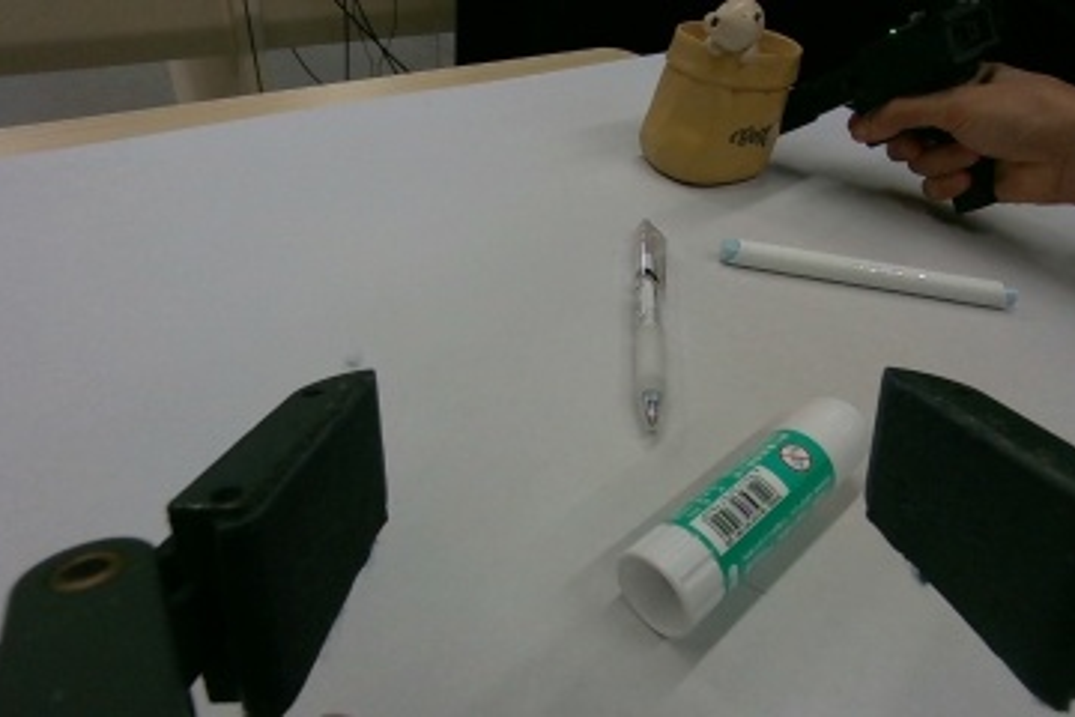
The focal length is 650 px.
Prompt: distance camera the pen near <846, 270>
Response: Looks like 31.9 cm.

Prompt: Not the length, the width: how wide is the green printed label?
Response: My estimate is 2.1 cm.

Prompt: How wide must the gripper open to fit around the glue stick?
Response: I'd estimate 2.3 cm.

Prompt: What distance is there between the pen near <846, 270> and the glue stick near <688, 560>?
Response: Approximately 21.2 cm.

